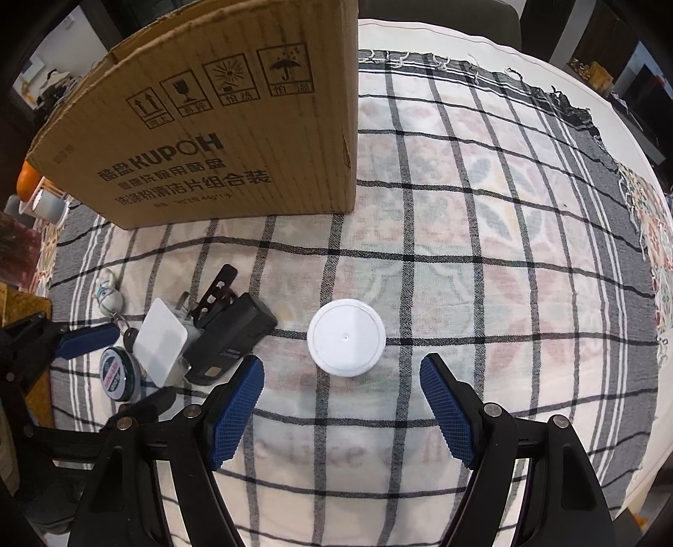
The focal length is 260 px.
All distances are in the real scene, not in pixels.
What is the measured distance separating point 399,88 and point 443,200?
0.156 meters

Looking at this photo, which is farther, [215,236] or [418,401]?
[215,236]

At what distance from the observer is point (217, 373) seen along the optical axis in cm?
15.5

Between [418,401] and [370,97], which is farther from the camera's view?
[370,97]

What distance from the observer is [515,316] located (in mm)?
161

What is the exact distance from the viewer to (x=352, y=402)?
156 millimetres

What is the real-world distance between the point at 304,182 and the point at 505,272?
157mm

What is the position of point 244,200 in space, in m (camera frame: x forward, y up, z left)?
(0.160, 0.060, 0.065)

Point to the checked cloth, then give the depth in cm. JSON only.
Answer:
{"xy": [484, 236], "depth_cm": 17.5}

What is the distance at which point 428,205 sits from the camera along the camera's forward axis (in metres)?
0.183

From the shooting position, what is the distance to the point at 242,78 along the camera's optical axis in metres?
0.066

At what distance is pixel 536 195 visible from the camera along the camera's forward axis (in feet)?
0.595

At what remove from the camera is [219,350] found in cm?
14.2

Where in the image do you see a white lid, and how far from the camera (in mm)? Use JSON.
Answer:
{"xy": [346, 337], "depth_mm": 127}

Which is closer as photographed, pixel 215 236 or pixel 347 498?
pixel 347 498

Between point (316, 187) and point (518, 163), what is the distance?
20.6 cm

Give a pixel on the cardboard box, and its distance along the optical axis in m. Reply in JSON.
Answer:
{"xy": [219, 139], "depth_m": 0.099}

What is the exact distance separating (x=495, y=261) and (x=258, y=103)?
0.601 feet

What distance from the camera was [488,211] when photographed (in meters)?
0.179

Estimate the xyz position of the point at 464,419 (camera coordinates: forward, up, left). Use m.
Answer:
(0.064, -0.039, -0.037)
